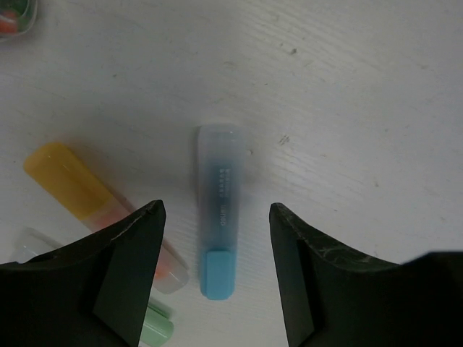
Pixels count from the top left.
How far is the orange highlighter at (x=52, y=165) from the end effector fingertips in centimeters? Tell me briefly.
About 8.5 cm straight-line.
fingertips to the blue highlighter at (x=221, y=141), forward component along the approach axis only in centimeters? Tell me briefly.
Roughly 3.1 cm.
